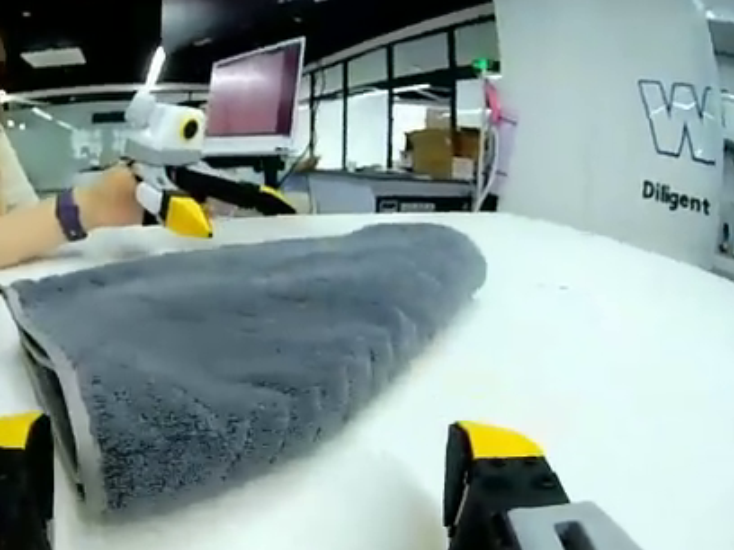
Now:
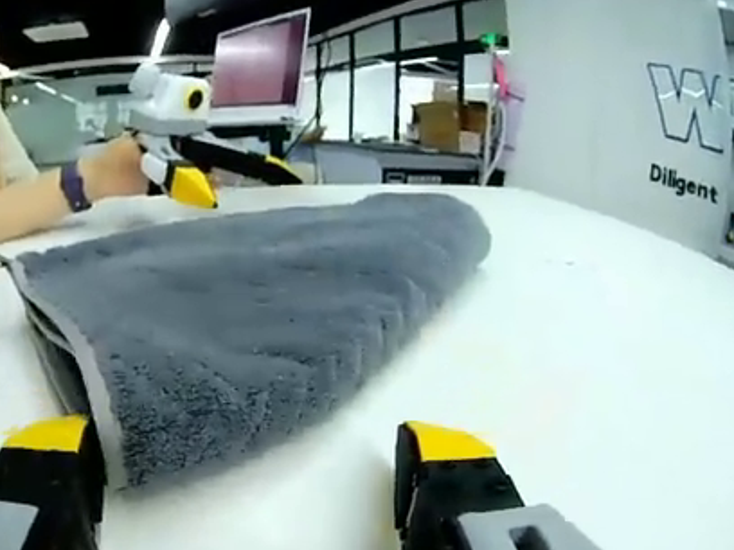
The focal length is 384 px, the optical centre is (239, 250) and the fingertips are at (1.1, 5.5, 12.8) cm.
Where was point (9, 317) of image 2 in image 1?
[4, 343]
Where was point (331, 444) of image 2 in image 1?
[319, 474]
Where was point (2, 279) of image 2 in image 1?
out of view
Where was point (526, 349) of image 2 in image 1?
[519, 377]
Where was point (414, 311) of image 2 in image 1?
[404, 343]
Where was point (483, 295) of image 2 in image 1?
[476, 324]
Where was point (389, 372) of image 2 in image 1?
[378, 405]
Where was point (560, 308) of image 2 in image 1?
[554, 333]
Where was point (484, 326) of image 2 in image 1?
[477, 355]
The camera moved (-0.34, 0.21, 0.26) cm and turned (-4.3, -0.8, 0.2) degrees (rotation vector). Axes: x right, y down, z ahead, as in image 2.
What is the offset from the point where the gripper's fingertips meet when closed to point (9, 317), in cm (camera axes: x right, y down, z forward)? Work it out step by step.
Same point in image 1: (4, 343)
Lens distortion: too large to triangulate
Depth: about 22.2 cm
Right of the camera: about -15.4 cm
Down from the camera: about 4.5 cm
From the fingertips = (right, down, depth) - fingertips = (-15.4, 4.5, 22.2) - (1.1, 5.5, 12.8) = (-16.5, -1.0, 9.4) cm
Would closing now pinch that exact spot? no
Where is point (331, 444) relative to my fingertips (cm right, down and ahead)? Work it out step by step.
Same point in image 1: (319, 474)
Lens distortion: too large to triangulate
Depth: about 13.3 cm
Right of the camera: about 3.6 cm
Down from the camera: about 7.6 cm
From the fingertips = (right, down, depth) - fingertips = (3.6, 7.6, 13.3) - (1.1, 5.5, 12.8) = (2.5, 2.1, 0.5) cm
Would closing now pinch that exact spot? no
